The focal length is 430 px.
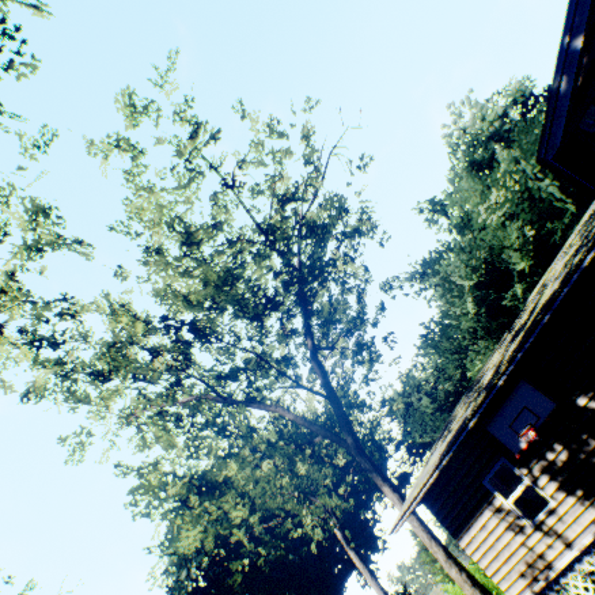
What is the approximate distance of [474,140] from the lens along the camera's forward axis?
3936cm

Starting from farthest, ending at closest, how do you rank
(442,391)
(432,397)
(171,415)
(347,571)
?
(432,397) → (442,391) → (347,571) → (171,415)

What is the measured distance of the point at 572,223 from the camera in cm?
2774

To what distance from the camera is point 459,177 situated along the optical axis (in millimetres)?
37222

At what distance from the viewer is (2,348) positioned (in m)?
16.4

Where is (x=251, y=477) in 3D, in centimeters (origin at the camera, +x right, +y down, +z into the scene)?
(-210, 841, 1983)

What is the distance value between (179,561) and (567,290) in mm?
40382

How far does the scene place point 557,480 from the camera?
965cm

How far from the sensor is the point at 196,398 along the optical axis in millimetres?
20581

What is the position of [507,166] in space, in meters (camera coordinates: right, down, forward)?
(14.93, -9.22, 30.52)

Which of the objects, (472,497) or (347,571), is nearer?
(472,497)

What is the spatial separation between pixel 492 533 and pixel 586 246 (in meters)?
7.81

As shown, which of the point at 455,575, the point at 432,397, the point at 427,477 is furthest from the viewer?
the point at 432,397

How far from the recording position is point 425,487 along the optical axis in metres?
11.0

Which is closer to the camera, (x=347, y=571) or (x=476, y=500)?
(x=476, y=500)

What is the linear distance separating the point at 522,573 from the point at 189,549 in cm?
3528

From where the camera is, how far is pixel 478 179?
40.1m

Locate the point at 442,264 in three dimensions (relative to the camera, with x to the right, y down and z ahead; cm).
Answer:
(1271, -283, 3743)

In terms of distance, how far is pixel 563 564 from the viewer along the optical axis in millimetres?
9423

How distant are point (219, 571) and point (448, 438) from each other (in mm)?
34970

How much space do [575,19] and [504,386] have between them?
8.04m

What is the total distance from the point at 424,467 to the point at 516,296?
19739mm
